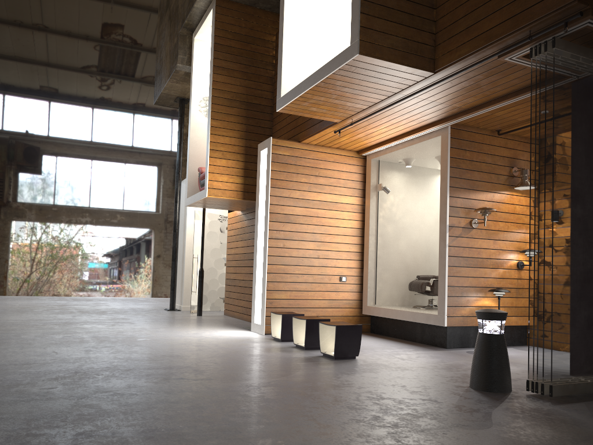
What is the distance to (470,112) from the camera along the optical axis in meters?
6.34

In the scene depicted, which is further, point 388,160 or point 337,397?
point 388,160

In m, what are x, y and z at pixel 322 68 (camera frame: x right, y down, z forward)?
(0.29, -1.94, 5.55)

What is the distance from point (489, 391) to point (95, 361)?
3.76 m

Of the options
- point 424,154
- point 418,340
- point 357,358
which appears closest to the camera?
point 357,358

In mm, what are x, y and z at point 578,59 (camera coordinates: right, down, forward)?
(2424, -1620, 4404)

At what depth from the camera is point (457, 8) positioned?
16.5 feet

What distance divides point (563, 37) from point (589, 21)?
1.43ft

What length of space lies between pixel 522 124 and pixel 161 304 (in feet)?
34.3

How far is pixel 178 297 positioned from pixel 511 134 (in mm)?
8481

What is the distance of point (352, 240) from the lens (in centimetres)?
861

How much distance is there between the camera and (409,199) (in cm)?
891

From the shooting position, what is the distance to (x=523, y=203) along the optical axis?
7.48 metres

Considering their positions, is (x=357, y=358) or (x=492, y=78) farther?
(x=357, y=358)

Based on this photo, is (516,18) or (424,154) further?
(424,154)

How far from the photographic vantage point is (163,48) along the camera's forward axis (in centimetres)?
1196

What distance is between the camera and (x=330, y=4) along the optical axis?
695cm

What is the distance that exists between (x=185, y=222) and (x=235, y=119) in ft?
13.2

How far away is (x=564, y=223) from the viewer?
4260mm

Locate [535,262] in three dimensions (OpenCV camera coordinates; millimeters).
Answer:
(2029, 124, 4345)

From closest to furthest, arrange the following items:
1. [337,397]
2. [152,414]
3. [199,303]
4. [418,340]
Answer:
1. [152,414]
2. [337,397]
3. [418,340]
4. [199,303]

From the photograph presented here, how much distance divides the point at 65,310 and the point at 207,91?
5614 millimetres

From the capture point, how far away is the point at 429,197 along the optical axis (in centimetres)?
910
